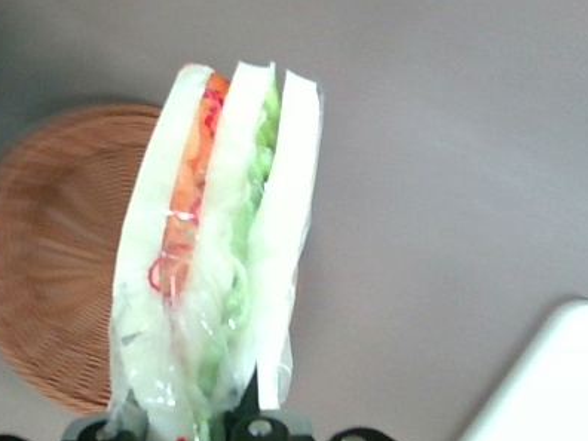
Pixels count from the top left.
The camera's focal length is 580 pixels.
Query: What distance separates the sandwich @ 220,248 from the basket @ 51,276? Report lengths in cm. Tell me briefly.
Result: About 46.4 centimeters, straight-line.
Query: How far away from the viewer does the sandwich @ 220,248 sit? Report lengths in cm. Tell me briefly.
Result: Roughly 14.9 centimeters.
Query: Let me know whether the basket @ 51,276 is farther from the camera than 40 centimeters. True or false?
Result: true
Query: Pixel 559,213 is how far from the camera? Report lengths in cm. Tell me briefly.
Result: Maybe 54.9 centimeters.
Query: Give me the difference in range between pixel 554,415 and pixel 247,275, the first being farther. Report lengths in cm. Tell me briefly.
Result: Depth difference is 43.3 centimeters.
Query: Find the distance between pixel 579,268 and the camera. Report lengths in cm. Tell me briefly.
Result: I'd say 55.8 centimeters.
